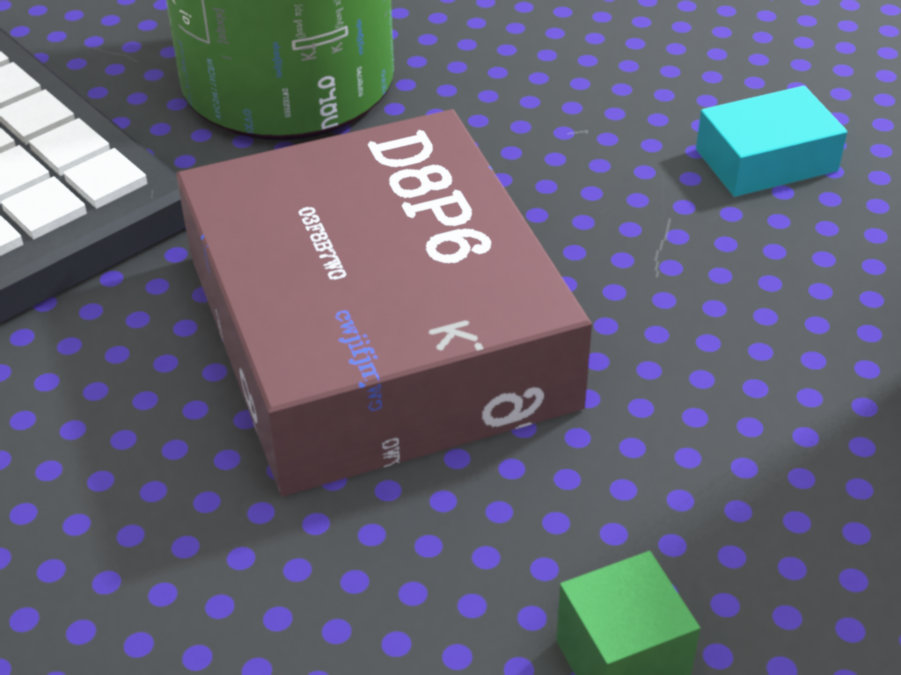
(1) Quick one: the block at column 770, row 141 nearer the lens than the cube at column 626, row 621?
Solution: no
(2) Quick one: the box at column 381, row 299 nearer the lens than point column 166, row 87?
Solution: yes
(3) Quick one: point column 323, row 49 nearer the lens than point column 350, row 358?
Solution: no
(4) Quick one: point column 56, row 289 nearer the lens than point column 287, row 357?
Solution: no
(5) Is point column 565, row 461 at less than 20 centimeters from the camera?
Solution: no
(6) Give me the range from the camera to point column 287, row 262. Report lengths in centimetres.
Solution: The camera sees point column 287, row 262 at a depth of 34.2 centimeters.
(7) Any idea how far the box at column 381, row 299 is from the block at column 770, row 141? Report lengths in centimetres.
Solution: Measured in 3D, the distance from the box at column 381, row 299 to the block at column 770, row 141 is 13.4 centimeters.
